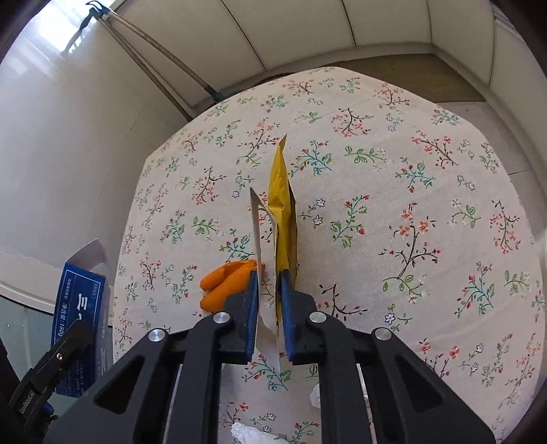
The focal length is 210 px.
Give me the range from the camera to the spot at (194, 289). In cm, please.
22.5 centimetres or so.
Depth estimate for the spot at (146, 277), please. In cm, please.
The camera is 26.8 centimetres from the spot at (146, 277).
Give the depth of the spot at (105, 244) relative to the camera. In cm, please.
I'd say 41.5 centimetres.
what depth is the spot at (181, 248) at
In cm, please.
Estimated at 25.6 centimetres.
Checking: how far is the spot at (415, 315) from my camera right now? In cm, please.
Close to 12.8 centimetres.
I'd like the distance from the camera to the spot at (148, 245). In cm, please.
Looks like 28.8 centimetres.
